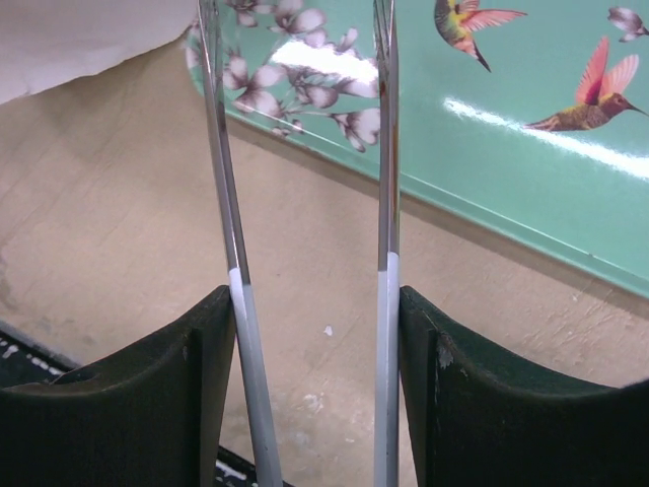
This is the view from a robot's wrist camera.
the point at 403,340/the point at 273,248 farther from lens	the point at 273,248
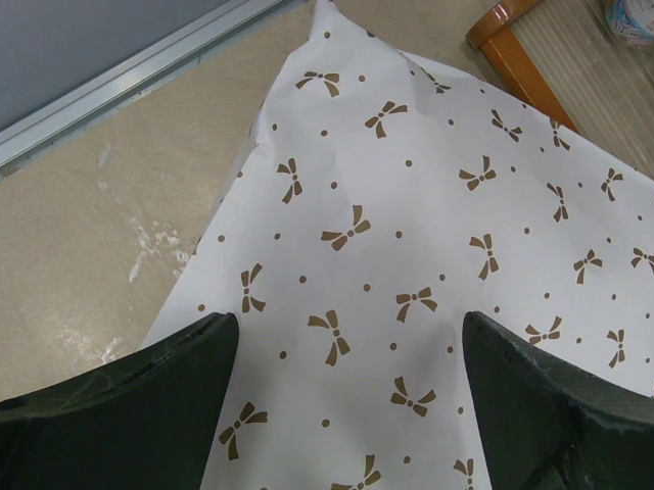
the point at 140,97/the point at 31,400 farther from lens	the point at 140,97
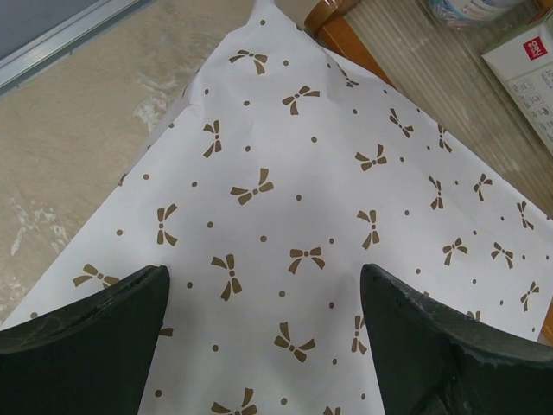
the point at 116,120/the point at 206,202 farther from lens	the point at 116,120
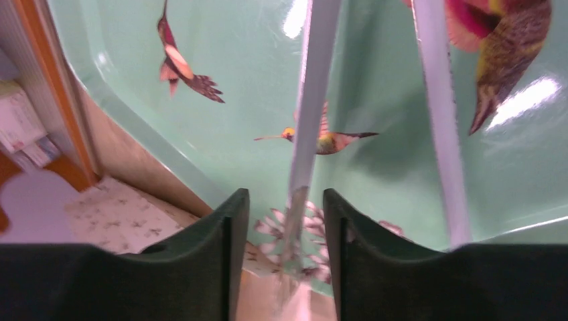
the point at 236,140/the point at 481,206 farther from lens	the point at 236,140
